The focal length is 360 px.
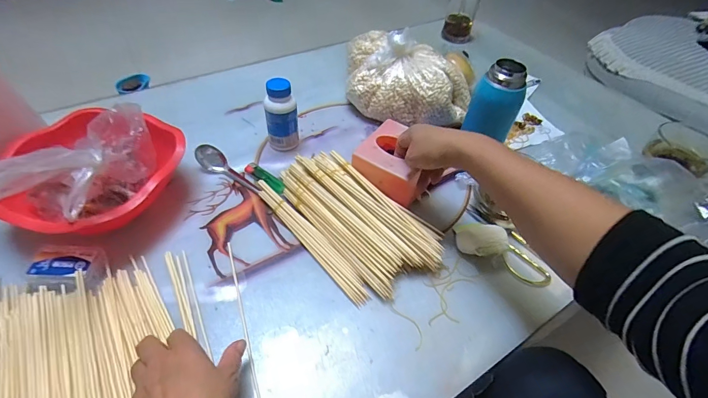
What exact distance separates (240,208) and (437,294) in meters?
0.333

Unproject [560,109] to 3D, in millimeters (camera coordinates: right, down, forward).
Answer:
(506, -218, 878)

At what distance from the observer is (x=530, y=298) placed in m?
0.505

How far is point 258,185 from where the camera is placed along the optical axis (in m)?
0.608

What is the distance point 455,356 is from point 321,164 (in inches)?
13.29

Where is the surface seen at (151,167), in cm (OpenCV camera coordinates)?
(-33.1, -5.1, 58.4)

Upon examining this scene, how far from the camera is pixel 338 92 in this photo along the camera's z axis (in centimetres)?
85.8

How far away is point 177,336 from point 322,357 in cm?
16.5

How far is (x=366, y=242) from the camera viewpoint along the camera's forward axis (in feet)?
1.694

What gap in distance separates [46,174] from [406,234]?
0.436 meters

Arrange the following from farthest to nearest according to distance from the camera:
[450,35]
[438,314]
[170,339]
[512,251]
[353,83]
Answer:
[450,35], [353,83], [512,251], [438,314], [170,339]

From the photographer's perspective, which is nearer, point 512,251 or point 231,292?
point 231,292

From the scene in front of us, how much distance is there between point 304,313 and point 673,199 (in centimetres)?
55.1

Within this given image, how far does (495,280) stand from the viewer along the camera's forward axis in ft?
1.703

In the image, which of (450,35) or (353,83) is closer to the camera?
(353,83)

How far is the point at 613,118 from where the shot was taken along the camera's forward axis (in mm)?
858

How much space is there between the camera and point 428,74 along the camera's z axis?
26.85 inches

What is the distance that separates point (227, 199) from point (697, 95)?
154.8 centimetres

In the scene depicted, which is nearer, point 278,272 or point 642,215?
point 642,215

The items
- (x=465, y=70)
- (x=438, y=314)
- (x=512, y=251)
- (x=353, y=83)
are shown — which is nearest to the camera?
(x=438, y=314)

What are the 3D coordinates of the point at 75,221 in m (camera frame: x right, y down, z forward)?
(-0.345, 0.028, 0.445)

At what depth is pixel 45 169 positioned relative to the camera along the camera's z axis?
1.231 feet

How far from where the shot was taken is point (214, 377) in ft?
1.064
